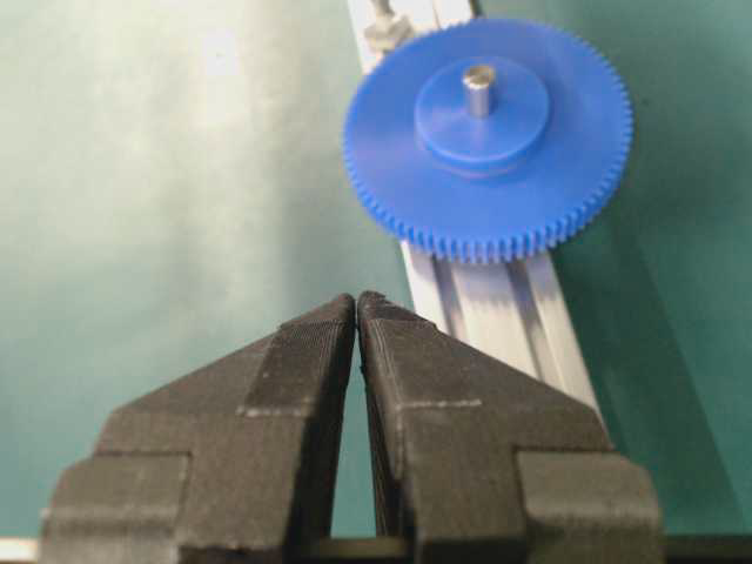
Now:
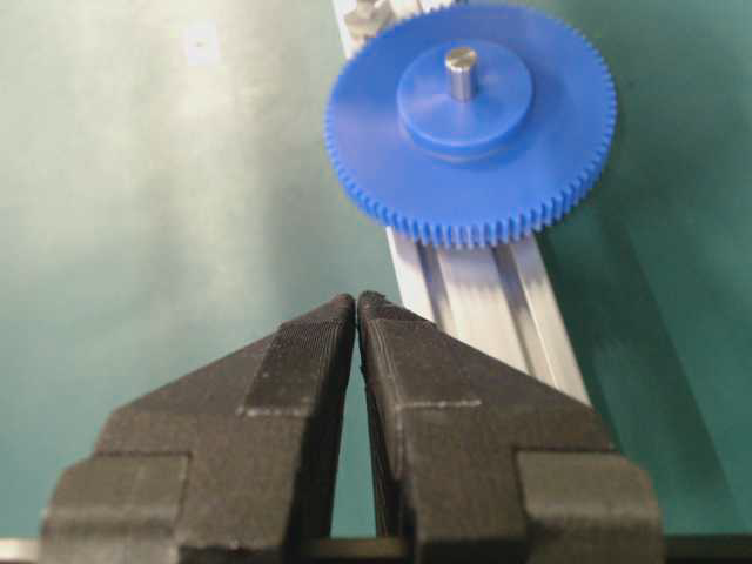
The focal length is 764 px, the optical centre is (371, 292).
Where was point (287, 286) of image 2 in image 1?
[302, 296]
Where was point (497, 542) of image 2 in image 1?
on the gripper
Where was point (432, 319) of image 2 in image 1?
[444, 328]
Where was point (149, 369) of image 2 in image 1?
[165, 376]
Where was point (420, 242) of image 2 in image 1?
[435, 256]
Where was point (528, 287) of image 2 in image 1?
[541, 302]
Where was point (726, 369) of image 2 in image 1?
[737, 387]
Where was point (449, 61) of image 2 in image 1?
[467, 78]
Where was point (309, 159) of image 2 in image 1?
[326, 170]
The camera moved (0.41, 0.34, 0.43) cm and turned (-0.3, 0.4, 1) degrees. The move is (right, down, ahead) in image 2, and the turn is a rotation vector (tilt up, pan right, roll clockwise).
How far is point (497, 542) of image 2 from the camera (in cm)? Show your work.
Same point in image 1: it moves with the camera, so can't triangulate
Depth by eye: about 6.8 cm
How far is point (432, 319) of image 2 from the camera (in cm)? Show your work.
Same point in image 1: (444, 328)
Lens distortion: small
Without the rotation = (444, 328) rotated by (0.3, -0.4, -1) degrees = (439, 323)
Parallax in x = 439 - 432 = 7 px, too small to triangulate
Depth by eye: about 31.5 cm
